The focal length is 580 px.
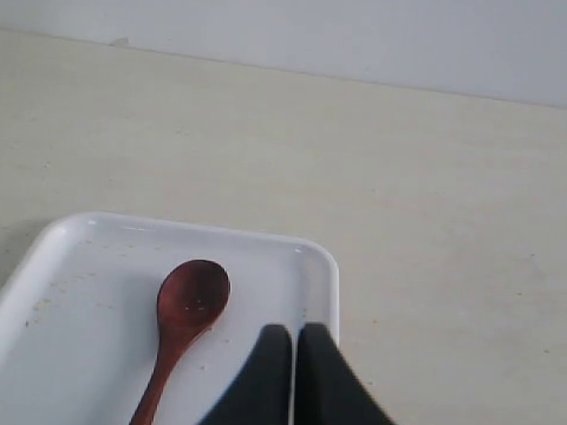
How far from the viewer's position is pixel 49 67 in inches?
24.63

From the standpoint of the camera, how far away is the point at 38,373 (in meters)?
0.318

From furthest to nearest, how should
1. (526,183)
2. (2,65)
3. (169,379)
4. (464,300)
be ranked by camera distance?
(2,65) > (526,183) > (464,300) > (169,379)

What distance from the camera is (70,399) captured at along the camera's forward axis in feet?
1.006

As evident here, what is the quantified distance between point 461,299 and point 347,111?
28.9 cm

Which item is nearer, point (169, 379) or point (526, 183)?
point (169, 379)

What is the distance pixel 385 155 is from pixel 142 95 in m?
0.255

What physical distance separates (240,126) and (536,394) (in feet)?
1.170

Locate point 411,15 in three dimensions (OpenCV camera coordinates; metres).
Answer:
(0.142, -0.218, 0.643)

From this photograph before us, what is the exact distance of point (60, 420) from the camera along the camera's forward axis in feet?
0.972

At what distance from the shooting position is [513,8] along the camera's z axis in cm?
63.0

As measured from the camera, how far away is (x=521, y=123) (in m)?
0.659

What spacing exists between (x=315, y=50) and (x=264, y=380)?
0.623m

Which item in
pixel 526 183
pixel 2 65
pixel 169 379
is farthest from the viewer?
pixel 2 65

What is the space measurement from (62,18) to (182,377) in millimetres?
496

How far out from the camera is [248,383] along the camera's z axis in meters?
0.093

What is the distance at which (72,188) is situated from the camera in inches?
18.02

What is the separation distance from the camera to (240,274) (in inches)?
15.68

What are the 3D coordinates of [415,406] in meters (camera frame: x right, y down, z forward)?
(0.074, 0.109, 0.326)

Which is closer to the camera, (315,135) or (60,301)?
(60,301)

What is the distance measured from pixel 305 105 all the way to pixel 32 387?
412 mm

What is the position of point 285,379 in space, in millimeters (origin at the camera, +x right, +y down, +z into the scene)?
(0, 27, 93)
